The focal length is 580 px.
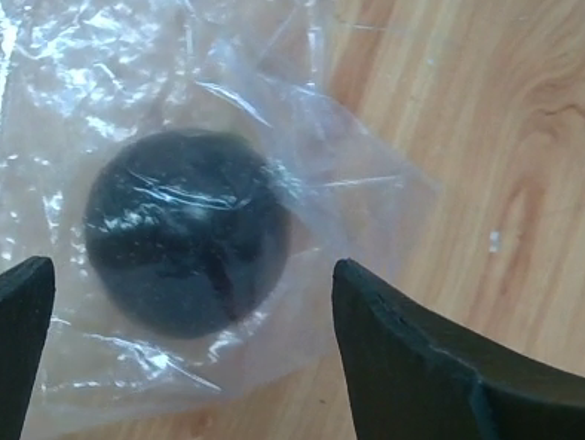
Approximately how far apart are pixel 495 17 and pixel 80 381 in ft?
0.729

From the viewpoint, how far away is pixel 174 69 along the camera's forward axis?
8.22 inches

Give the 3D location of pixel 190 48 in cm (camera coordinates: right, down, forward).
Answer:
(-3.8, -6.4, 21.1)

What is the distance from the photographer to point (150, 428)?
0.212 m

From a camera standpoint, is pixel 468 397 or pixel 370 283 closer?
pixel 468 397

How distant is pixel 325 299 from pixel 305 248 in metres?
0.022

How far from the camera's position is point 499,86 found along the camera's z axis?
0.841ft

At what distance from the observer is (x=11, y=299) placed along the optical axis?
11.3 cm

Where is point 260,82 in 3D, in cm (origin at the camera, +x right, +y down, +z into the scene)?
(-1.2, -5.3, 22.0)

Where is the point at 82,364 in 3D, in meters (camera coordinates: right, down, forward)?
(-0.073, 0.051, 0.196)

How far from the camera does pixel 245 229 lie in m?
0.160

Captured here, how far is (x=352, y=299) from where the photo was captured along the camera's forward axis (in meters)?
0.132

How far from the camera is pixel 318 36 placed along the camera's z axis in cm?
22.8

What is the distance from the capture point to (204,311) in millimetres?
163

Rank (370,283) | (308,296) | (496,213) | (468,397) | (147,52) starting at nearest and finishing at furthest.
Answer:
(468,397), (370,283), (147,52), (308,296), (496,213)

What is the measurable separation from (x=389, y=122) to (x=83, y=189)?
0.124 metres

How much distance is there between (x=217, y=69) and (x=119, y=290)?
9.5cm

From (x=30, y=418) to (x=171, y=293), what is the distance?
0.272 feet

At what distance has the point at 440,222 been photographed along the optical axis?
9.82 inches

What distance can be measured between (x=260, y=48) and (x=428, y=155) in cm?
8.2

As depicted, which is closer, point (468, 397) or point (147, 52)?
point (468, 397)

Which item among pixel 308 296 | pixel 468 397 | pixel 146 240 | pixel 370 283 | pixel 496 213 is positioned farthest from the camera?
pixel 496 213
